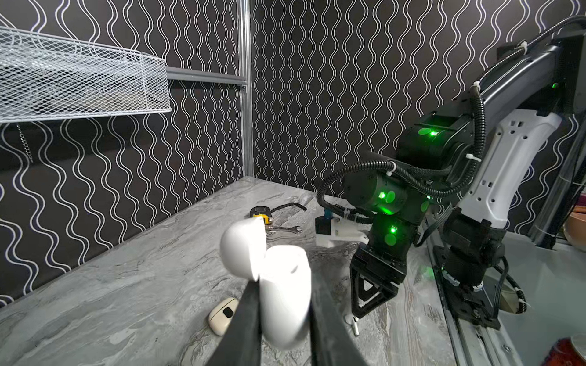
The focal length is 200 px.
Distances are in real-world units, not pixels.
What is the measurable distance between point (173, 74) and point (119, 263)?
1.608 ft

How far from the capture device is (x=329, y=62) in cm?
72.6

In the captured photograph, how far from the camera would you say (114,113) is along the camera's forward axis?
38.4cm

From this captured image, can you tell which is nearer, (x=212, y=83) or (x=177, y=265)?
(x=177, y=265)

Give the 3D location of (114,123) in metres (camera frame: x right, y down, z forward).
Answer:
(-0.439, -0.118, 0.516)

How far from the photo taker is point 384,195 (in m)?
0.251

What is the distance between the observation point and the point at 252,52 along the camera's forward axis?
87.5cm

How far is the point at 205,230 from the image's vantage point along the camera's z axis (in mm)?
591

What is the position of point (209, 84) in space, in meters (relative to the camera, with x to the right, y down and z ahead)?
(-0.294, -0.311, 0.766)

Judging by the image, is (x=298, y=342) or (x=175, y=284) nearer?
(x=298, y=342)

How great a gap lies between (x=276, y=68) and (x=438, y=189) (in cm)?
75.2

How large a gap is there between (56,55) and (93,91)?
93mm

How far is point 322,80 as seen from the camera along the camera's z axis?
2.477ft

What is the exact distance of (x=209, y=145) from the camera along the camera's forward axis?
809mm

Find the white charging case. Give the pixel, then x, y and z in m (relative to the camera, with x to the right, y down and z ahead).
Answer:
[286, 295], at (-0.001, 0.040, 0.071)

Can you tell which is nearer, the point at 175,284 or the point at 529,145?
the point at 529,145

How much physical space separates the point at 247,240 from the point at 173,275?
1.536ft

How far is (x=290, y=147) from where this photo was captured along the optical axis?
2.961 feet
